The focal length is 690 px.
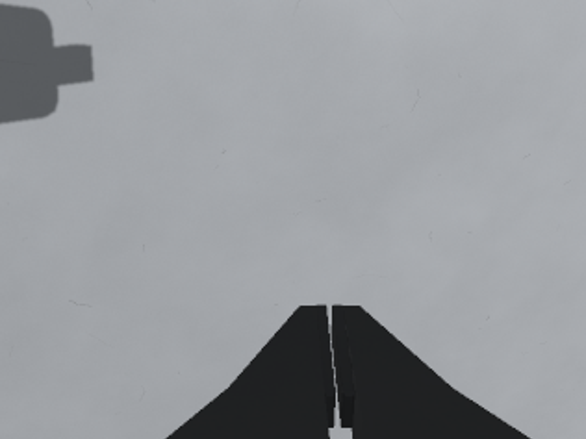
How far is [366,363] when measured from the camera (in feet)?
0.392

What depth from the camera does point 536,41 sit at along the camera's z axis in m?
0.246

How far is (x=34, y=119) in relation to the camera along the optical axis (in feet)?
0.682

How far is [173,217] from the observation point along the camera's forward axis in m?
0.244

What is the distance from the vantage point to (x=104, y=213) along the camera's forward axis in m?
0.235

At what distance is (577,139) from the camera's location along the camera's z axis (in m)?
0.279

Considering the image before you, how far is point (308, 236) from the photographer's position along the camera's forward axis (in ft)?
0.877
